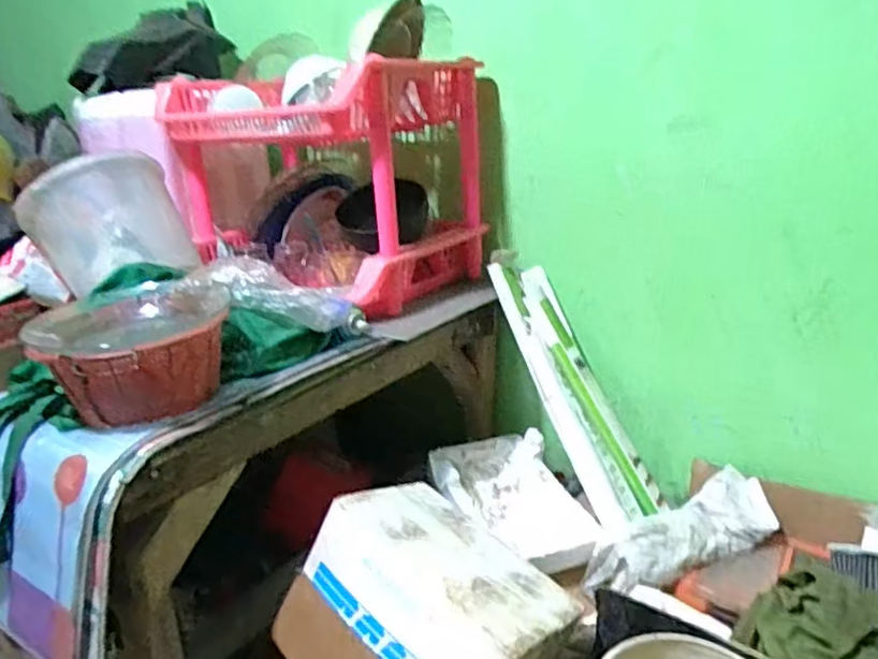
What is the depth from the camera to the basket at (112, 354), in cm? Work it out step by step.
Edge pixels: (23, 353), (228, 313)
Actual size parallel to the image plane ≈ 23.2 cm
Apparent size = √((228 − 23)² + (353 − 313)²) = 209 px
Focal length ≈ 660 px
Depth = focal length × actual size ÷ apparent size = 660 × 23.2 ÷ 209 = 73.3 cm
